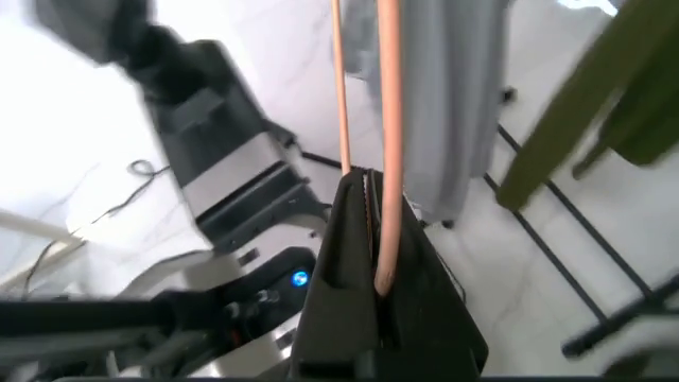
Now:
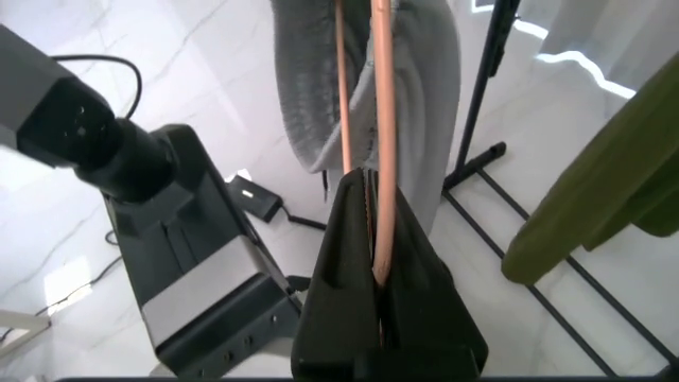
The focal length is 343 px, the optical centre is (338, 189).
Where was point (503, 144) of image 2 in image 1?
[515, 91]
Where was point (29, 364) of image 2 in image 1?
[70, 273]
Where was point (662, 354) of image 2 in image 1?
[638, 287]
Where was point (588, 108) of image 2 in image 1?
hidden
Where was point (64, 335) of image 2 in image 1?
[98, 251]
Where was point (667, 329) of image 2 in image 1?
[647, 265]
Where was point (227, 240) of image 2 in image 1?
[252, 135]
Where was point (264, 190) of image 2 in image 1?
[278, 127]
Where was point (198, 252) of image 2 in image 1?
[228, 145]
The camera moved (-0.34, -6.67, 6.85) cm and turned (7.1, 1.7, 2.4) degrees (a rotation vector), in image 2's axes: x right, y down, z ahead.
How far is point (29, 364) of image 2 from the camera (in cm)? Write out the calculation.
Same point in image 1: (70, 273)
Lens distortion: too large to triangulate
Depth by eye ~ 106.1 cm
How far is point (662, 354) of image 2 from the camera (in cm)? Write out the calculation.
Same point in image 1: (638, 287)
Lens distortion: too large to triangulate
Depth by eye ~ 83.4 cm
